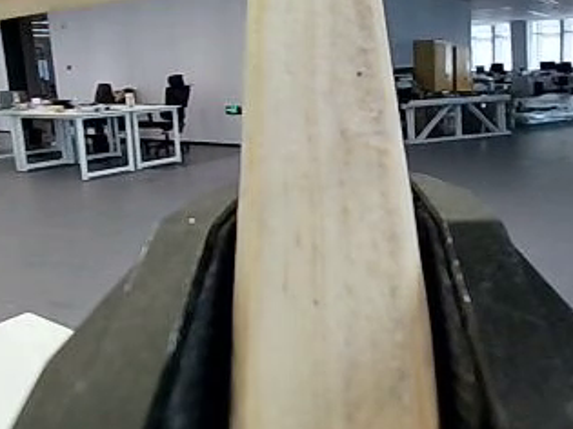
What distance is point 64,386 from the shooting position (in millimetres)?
61

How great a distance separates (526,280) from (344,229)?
22 mm

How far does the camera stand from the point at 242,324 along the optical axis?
7.2cm

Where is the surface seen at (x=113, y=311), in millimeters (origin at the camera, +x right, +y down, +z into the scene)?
(-19, 11, 65)

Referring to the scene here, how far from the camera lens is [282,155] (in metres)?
0.08

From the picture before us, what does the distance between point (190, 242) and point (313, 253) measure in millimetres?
16

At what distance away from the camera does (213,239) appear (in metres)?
0.07

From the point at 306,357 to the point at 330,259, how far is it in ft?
0.04

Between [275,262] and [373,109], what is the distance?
2.8 centimetres

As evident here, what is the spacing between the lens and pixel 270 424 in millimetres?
66

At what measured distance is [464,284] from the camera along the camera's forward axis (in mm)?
64

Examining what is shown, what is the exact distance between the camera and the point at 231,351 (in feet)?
0.23

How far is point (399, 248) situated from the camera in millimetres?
70

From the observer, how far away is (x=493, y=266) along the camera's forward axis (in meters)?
0.07

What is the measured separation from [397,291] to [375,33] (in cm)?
4.6

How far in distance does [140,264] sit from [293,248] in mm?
19

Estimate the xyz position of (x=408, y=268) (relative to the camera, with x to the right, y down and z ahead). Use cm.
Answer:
(1.5, 0.7, 6.9)

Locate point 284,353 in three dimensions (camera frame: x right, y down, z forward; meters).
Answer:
(0.000, 0.016, 0.067)
